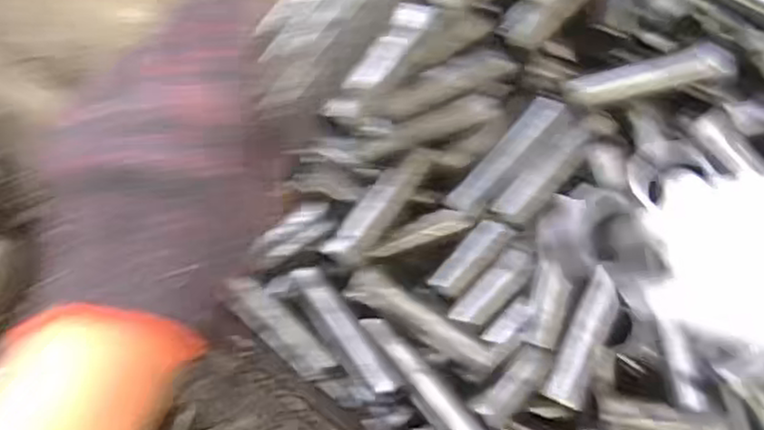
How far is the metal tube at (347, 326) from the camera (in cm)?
92.9
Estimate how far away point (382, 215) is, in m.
0.920
